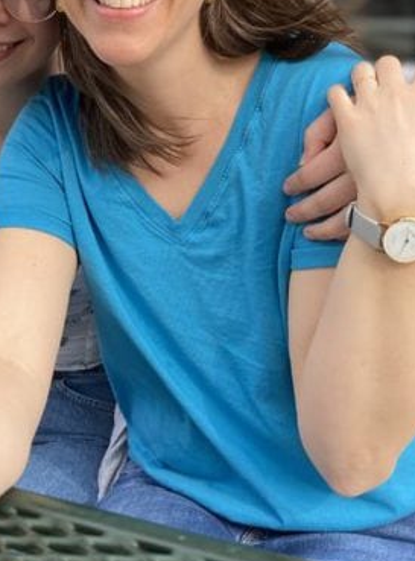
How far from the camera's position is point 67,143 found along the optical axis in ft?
4.70

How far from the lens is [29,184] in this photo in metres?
1.38

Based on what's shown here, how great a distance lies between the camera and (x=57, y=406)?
1.64 meters

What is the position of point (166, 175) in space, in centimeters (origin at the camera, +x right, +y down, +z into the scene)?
(-5, -13, 144)

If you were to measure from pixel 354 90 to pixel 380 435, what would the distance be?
1.25 feet

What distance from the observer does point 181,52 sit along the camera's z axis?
1.40 metres

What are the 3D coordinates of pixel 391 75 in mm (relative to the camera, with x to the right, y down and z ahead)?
(200, -223, 1278)

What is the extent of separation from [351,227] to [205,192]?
24 cm

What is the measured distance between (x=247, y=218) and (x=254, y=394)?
0.67ft

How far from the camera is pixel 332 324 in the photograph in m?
1.21

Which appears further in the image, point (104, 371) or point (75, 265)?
point (104, 371)

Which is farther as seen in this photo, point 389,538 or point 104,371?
point 104,371

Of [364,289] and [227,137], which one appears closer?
[364,289]

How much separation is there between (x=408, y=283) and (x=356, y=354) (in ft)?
0.29

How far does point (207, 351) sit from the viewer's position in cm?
139

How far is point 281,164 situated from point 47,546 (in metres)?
0.57

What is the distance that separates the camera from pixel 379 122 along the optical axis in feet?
4.02

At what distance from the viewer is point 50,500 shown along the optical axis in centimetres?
110

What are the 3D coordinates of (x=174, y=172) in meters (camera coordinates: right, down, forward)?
(-0.04, -0.13, 1.44)

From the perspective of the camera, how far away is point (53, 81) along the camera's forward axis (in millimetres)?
1514

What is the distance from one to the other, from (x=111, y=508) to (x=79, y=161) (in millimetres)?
425
